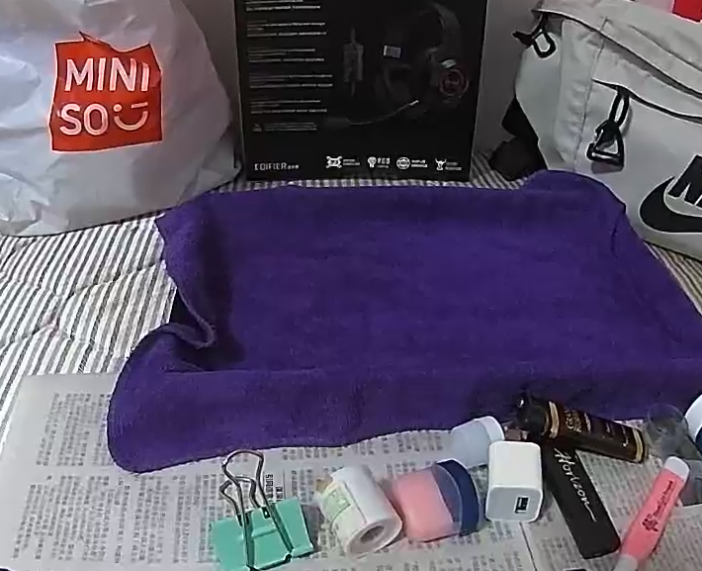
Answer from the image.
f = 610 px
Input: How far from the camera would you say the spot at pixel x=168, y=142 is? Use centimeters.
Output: 45.5 centimeters
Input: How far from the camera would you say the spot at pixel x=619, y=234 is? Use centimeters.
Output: 44.5 centimeters
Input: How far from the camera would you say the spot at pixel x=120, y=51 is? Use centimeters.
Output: 39.3 centimeters
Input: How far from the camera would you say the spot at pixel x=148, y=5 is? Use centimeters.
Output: 37.3 centimeters
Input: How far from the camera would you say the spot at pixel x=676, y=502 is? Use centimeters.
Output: 27.6 centimeters
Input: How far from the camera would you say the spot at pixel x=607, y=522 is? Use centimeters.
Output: 25.6 centimeters
